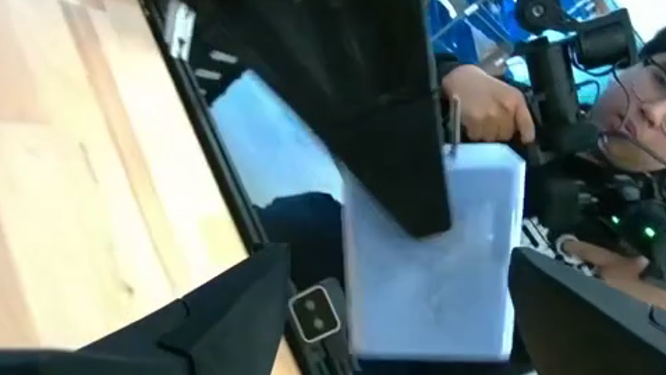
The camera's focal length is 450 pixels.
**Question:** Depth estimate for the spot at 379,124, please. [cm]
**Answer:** Roughly 11.2 centimeters from the viewpoint.

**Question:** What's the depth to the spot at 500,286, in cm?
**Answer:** I'd say 12.5 centimeters.

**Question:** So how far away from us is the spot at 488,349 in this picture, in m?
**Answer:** The camera is 0.128 meters from the spot at 488,349.

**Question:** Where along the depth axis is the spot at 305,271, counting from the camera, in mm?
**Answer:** Estimated at 496 millimeters.

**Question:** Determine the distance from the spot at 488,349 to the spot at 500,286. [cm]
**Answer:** Estimated: 1.9 centimeters.

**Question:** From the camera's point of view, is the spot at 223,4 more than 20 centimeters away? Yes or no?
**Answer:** No

